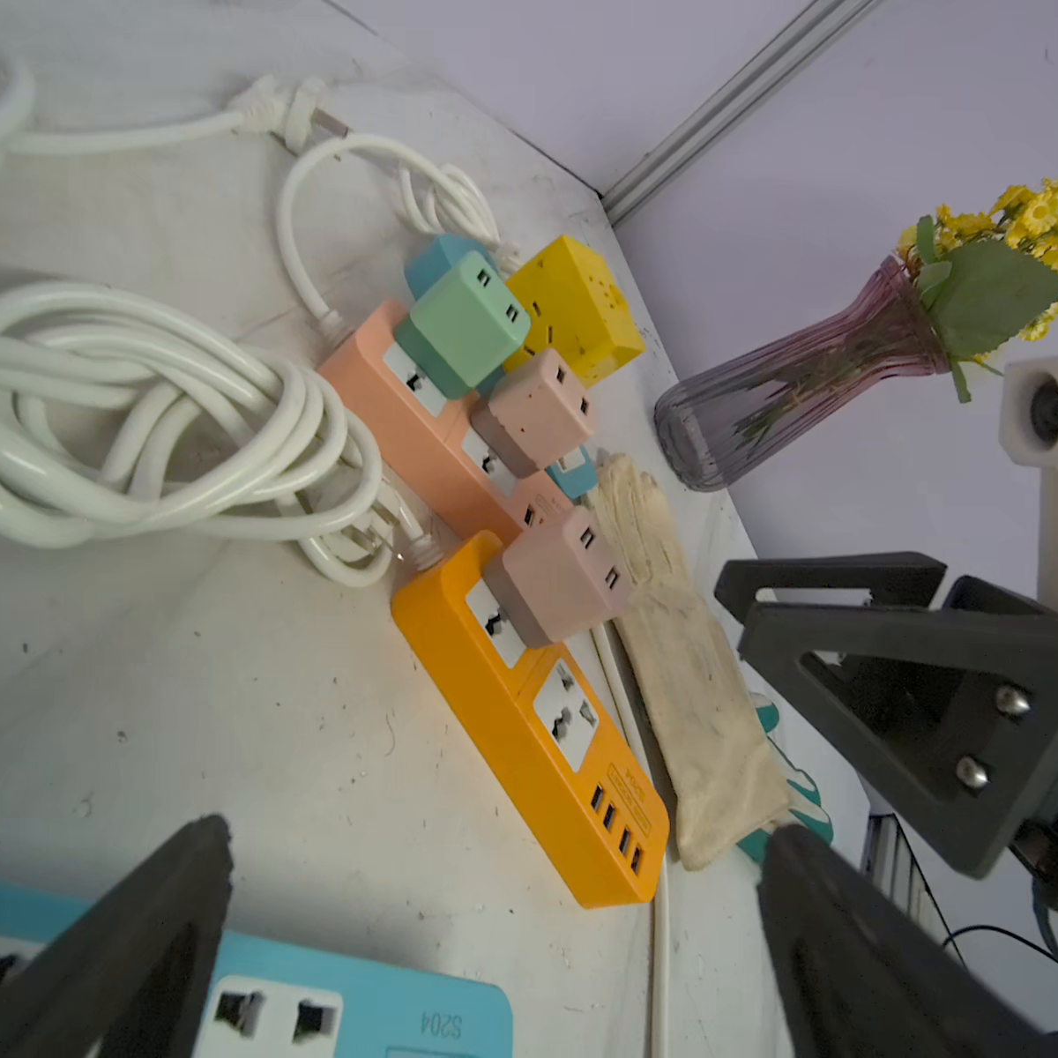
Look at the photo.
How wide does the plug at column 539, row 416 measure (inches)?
2.0 inches.
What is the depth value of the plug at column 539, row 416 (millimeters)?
271 millimeters.
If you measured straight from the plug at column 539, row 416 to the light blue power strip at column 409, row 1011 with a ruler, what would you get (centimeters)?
20.6 centimeters.
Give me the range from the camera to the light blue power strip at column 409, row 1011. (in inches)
6.2 inches.
